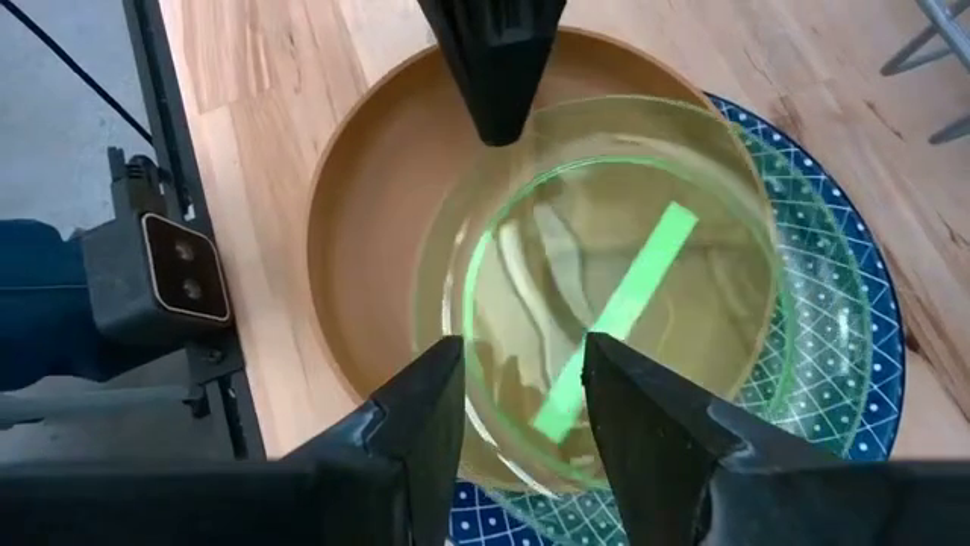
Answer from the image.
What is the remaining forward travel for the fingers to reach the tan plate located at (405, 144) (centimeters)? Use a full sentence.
The tan plate located at (405, 144) lies ahead of the gripper tips, along the gripper axis, by 11.5 centimetres.
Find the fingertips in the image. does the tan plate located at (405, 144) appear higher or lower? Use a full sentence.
In the image, the tan plate located at (405, 144) appears higher than the fingertips.
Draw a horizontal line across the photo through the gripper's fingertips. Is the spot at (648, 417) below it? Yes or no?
Yes.
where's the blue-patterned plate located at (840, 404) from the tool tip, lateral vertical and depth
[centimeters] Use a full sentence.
The TCP reaches the blue-patterned plate located at (840, 404) after a tool-frame translation of 12.8 centimetres to the right, 6.0 centimetres down and 6.4 centimetres forward.
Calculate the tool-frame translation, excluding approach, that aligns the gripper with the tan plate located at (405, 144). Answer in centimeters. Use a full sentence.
The in-plane displacement from the gripper axis to the tan plate located at (405, 144) amounts to 4.4 centimetres to the left and 3.3 centimetres up.
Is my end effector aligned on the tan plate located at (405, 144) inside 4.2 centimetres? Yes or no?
No.
